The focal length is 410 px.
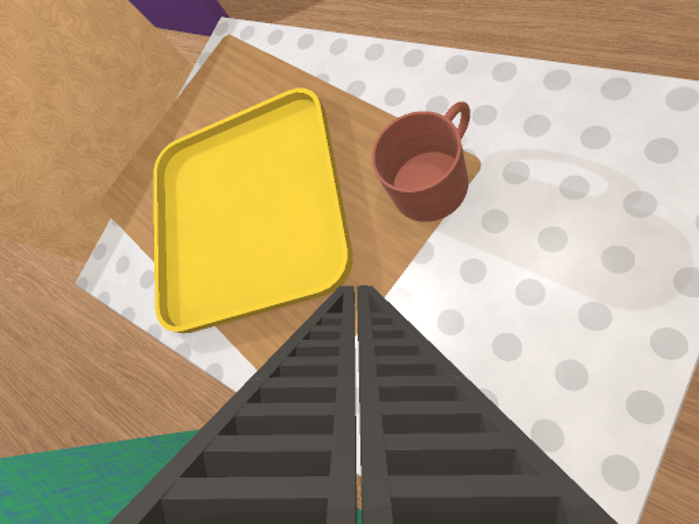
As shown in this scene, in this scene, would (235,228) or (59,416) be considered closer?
(235,228)

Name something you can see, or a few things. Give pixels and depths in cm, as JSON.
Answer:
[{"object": "tray", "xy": [249, 216], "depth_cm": 55.8}, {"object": "mug", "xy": [423, 161], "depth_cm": 48.7}]

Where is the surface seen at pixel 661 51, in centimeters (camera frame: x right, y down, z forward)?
(83.4, -56.4, 110.3)

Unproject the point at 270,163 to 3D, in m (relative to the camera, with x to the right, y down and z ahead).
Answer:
(-0.108, -0.137, 0.569)

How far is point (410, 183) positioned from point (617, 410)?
30.2 cm

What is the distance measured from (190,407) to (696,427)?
1.322m

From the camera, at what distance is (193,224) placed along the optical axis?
1.933 feet

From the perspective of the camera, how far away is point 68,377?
153.3 cm

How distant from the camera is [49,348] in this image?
1609mm

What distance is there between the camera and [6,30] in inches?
26.79

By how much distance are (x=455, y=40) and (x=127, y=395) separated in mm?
1616

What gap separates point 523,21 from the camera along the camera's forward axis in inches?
50.07

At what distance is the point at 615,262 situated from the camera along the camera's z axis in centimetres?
39.3

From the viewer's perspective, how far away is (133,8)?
831 millimetres

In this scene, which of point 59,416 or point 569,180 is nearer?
point 569,180

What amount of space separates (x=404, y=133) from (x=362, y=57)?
191mm

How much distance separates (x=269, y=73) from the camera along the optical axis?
0.622m

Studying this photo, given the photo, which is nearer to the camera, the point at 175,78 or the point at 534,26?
the point at 175,78
